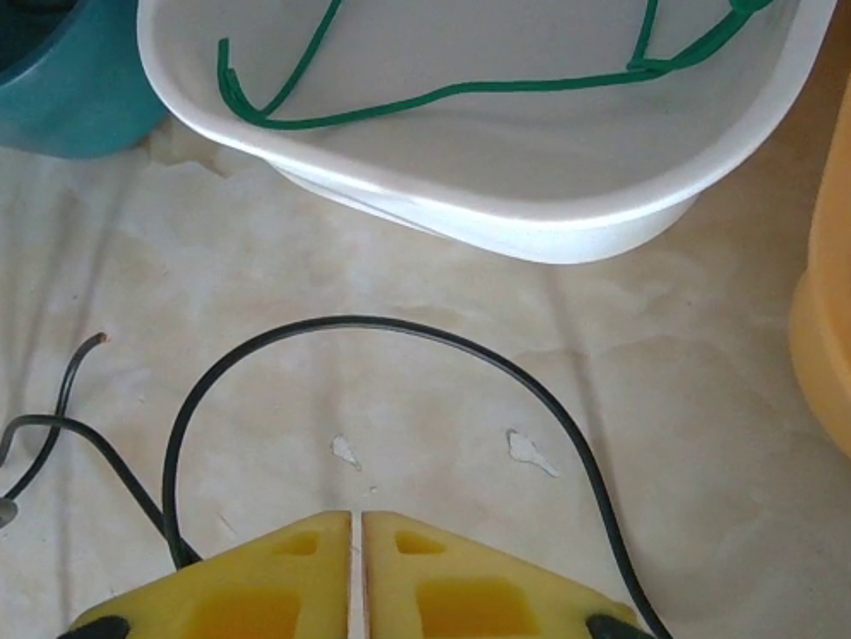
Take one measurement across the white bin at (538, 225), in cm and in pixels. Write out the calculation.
Real span ~ 14.9 cm
Edge pixels: (144, 68), (810, 68)
Apparent span = 810 - 144 = 666 px
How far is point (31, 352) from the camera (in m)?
0.24
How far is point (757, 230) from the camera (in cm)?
17.9
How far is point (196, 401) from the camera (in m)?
0.22
